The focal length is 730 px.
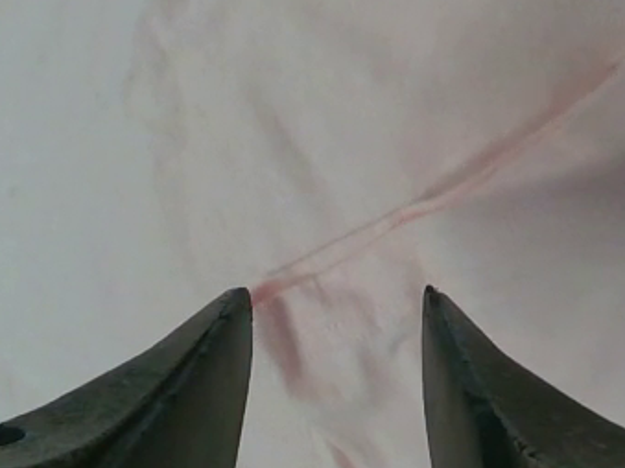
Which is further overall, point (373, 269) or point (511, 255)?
point (373, 269)

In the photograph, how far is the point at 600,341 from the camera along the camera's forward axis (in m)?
0.198

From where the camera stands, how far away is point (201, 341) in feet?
0.372

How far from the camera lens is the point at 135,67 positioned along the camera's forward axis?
250mm

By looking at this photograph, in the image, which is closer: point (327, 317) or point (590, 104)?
point (590, 104)

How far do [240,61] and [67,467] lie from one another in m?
0.181

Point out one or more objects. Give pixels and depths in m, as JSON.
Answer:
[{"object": "cloth", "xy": [364, 21], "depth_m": 0.205}]

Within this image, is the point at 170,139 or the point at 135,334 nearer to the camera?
the point at 170,139

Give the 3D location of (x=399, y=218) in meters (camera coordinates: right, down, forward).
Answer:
(0.026, -0.005, 0.217)

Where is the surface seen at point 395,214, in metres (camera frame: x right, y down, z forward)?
(0.025, -0.006, 0.218)

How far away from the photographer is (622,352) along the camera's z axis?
0.642ft

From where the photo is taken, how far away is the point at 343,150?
220 mm

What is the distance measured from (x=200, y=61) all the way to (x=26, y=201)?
108mm

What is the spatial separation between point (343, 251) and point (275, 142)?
41 mm

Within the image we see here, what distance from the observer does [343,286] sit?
0.234 metres

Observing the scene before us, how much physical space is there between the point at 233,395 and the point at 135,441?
0.174ft

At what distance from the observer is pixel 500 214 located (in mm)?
201

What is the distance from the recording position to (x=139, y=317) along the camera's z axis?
0.285 m
